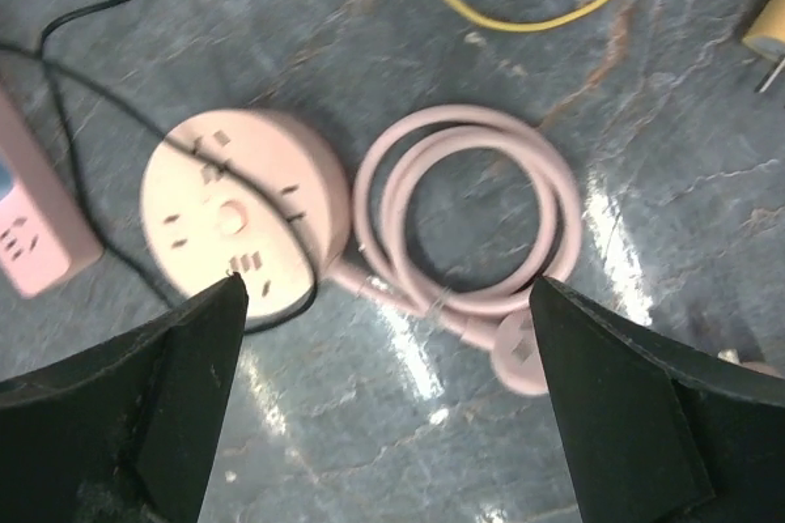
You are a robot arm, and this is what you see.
Input: As the image shows it, is the pink power strip @ 38,236 left or right of the yellow plug @ 783,33?
Output: left
Input: In this wrist-camera image, is the pink power strip @ 38,236 farther from the camera than the yellow plug @ 783,33 or closer to it?
Output: farther
Input: vertically in the picture, does the yellow plug @ 783,33 go down or up to reach the pink power strip @ 38,236?
Output: down
